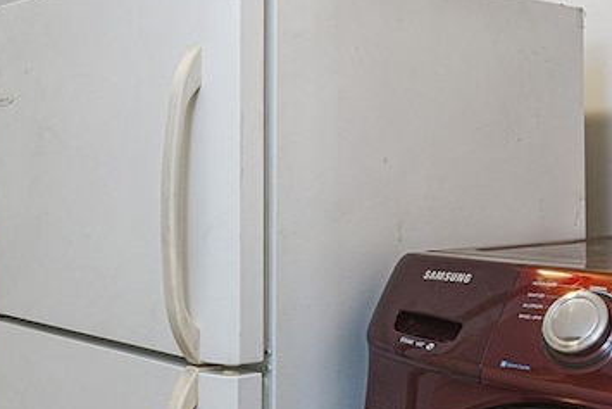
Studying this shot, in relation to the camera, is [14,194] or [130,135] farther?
[14,194]

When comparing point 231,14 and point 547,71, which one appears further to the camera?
point 547,71

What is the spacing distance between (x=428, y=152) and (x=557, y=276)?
400 millimetres

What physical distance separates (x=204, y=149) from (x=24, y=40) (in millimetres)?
547

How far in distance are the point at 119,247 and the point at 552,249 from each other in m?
0.61

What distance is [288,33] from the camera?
1.30m

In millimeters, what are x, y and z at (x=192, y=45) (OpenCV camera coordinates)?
(-147, -203, 1301)

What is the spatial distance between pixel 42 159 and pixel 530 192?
2.56ft

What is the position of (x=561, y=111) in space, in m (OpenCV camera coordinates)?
(0.41, -0.15, 1.66)

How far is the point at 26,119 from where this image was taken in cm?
166

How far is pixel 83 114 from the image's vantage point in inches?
59.0

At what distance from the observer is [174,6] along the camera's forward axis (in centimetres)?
133

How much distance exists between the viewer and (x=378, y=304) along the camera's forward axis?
133 centimetres

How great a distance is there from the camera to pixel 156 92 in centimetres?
134

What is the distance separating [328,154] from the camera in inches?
53.0

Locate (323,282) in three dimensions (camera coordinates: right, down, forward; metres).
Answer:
(0.02, 0.10, 1.34)

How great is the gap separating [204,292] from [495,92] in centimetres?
57

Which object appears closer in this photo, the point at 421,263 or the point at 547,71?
the point at 421,263

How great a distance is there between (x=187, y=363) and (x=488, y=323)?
403mm

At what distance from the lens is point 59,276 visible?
155cm

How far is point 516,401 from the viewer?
1082 mm
